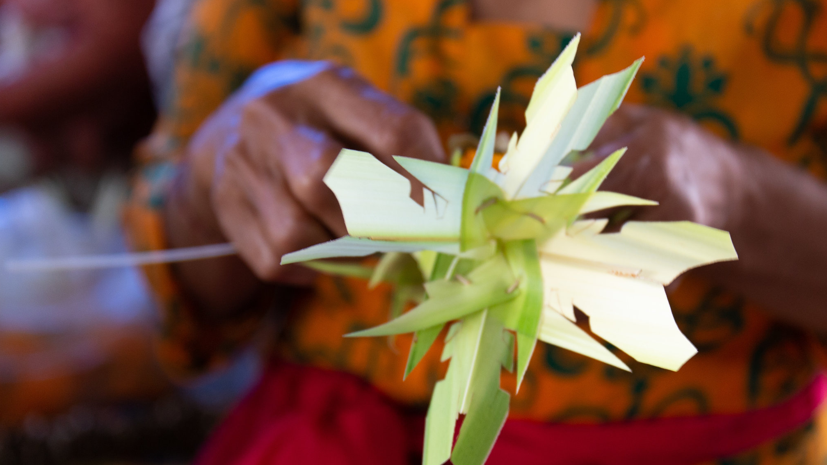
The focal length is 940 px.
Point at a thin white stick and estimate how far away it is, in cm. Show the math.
Location: (121, 260)
Edges: (4, 266), (238, 251)
Apparent span = sqrt((238 - 4)^2 + (266 - 251)^2) = 234 px
Actual span ≈ 10.3 cm
Distance = focal length * actual span / apparent span = 940 * 10.3 / 234 = 41.4 cm
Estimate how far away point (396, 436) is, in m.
0.502
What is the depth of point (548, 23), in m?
0.508
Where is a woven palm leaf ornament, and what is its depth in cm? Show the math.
Location: (516, 258)
Edges: (350, 336), (648, 200)
Apparent span = sqrt((648 - 350)^2 + (336 - 200)^2) = 328 px
Actual span ≈ 10.5 cm
Distance = focal length * actual span / apparent span = 940 * 10.5 / 328 = 30.1 cm
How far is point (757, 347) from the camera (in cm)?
50.9
